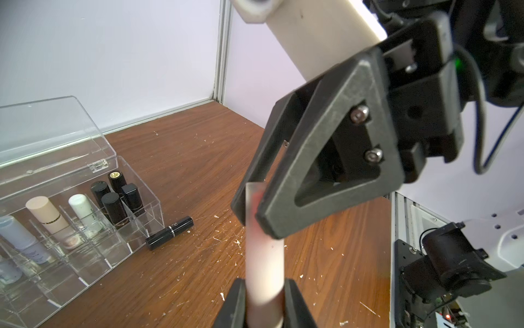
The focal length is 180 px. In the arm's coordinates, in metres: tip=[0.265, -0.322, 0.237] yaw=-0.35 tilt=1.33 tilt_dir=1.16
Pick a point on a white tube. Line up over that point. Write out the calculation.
White tube: pixel (264, 249)
Going straight down, the gripper lands at: (262, 282)
Offset right in the picture ≈ -0.005 m
Offset up in the picture ≈ 0.002 m
Picture right, in the arm's axes = (cos(yaw), sin(yaw)) = (cos(-0.35), sin(-0.35)) = (0.939, -0.343)
Picture up, in the arm's axes = (-sin(yaw), cos(yaw)) = (0.343, 0.939)
Move = offset right × picture right + offset up × picture up = -0.005 × (0.939, -0.343) + 0.002 × (0.343, 0.939) = (-0.004, 0.004) m
Goal = tip + move = (0.265, -0.322) + (-0.004, 0.004) = (0.261, -0.318) m
Distance to move = √((-0.004)² + 0.004²) = 0.006 m
Lined up before moving (within 0.02 m)? 0.006 < 0.02, so yes
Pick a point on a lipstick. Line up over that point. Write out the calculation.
Lipstick: pixel (175, 229)
Going straight down, the gripper lands at: (262, 282)
Offset right in the picture ≈ -0.104 m
Offset up in the picture ≈ 0.144 m
Picture right, in the arm's axes = (cos(yaw), sin(yaw)) = (cos(-0.35), sin(-0.35)) = (0.939, -0.343)
Picture up, in the arm's axes = (-sin(yaw), cos(yaw)) = (0.343, 0.939)
Move = offset right × picture right + offset up × picture up = -0.104 × (0.939, -0.343) + 0.144 × (0.343, 0.939) = (-0.048, 0.171) m
Goal = tip + move = (0.265, -0.322) + (-0.048, 0.171) = (0.217, -0.151) m
Distance to move = √((-0.048)² + 0.171²) = 0.178 m
Lined up before moving (within 0.02 m)? 0.178 ≥ 0.02, so no
